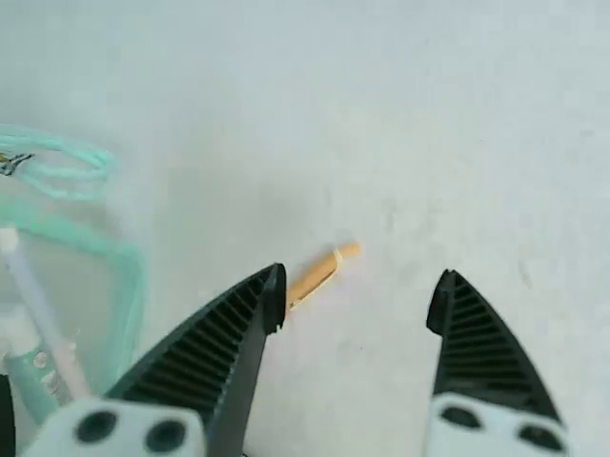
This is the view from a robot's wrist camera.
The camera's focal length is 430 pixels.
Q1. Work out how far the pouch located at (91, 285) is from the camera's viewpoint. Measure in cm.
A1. around 31.8 cm

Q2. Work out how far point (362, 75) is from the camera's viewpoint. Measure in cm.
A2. around 29.6 cm

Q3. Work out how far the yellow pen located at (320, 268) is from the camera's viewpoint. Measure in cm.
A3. around 28.5 cm

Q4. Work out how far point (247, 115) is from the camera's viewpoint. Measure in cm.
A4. around 31.3 cm

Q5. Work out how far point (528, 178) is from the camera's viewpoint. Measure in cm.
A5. around 26.0 cm

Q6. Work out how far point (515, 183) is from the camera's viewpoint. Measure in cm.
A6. around 26.1 cm

